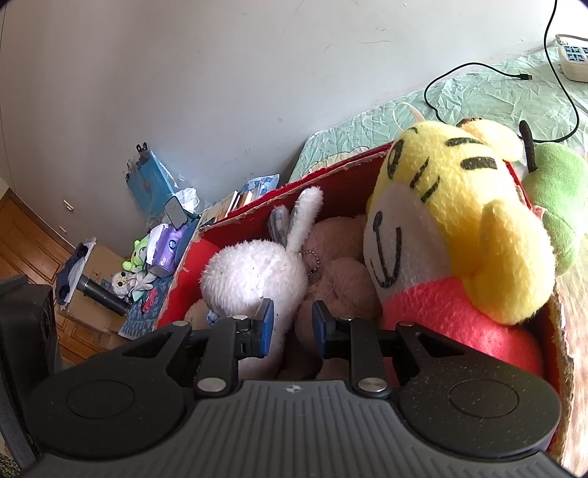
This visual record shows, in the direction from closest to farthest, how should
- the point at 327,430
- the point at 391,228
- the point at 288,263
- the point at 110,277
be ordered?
the point at 327,430, the point at 391,228, the point at 288,263, the point at 110,277

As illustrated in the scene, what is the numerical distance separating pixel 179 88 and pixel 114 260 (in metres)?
0.827

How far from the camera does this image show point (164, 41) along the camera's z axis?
1.514ft

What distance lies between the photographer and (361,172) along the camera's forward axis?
0.610ft

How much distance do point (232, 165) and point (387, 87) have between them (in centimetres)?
46.6

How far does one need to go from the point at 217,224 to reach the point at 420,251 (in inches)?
8.48

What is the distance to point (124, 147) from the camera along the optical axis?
763mm

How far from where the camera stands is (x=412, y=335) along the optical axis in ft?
0.246

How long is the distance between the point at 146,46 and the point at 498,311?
765 mm

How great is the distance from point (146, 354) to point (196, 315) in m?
0.156

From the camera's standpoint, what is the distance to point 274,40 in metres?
0.443

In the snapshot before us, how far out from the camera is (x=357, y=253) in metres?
0.180

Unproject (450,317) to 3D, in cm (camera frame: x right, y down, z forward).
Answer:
(5.7, 2.9, 8.6)

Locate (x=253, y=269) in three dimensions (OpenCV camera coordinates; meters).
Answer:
(-0.025, 0.019, 0.165)

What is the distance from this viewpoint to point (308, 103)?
54.9 centimetres

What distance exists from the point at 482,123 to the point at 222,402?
0.148 m

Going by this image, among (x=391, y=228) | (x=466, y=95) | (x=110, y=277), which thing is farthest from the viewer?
(x=110, y=277)

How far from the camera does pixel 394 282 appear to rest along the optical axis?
11.5 centimetres

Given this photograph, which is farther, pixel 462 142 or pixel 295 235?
pixel 295 235

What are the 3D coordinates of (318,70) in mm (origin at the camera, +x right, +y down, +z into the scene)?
(49, -338, 481)

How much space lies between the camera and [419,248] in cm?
10.3

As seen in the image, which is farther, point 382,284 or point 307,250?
point 307,250

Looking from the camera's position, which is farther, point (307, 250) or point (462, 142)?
point (307, 250)
